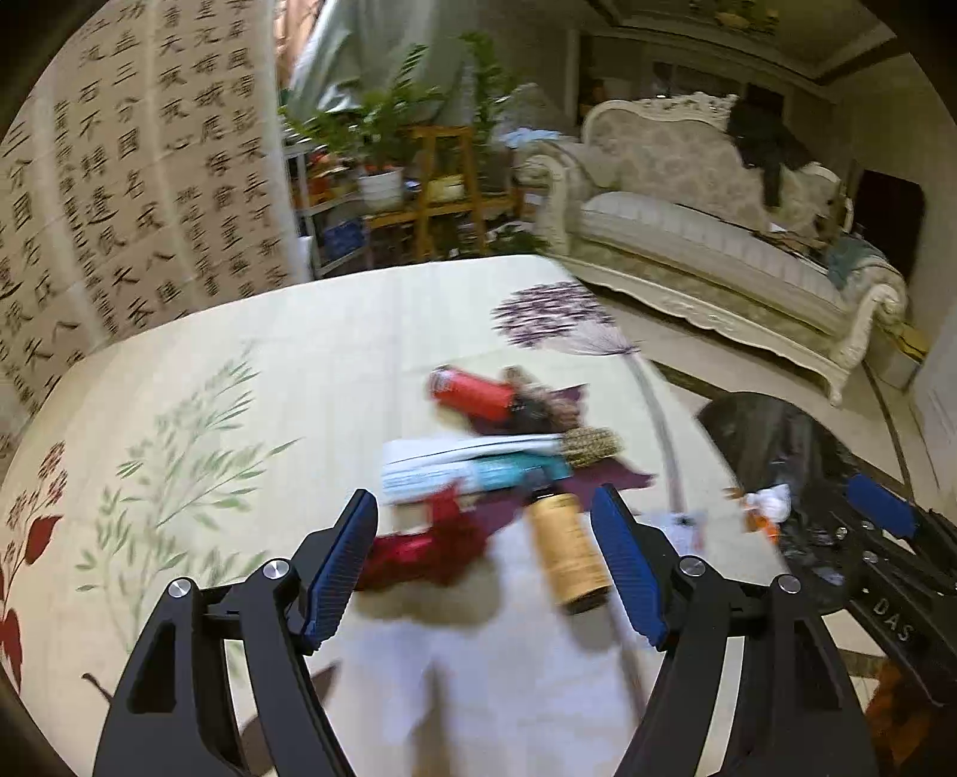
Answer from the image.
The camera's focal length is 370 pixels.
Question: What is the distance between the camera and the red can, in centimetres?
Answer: 21 cm

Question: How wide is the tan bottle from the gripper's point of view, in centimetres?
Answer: 2 cm

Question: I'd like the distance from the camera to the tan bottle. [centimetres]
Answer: 14 cm

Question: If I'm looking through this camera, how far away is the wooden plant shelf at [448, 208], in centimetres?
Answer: 110 cm

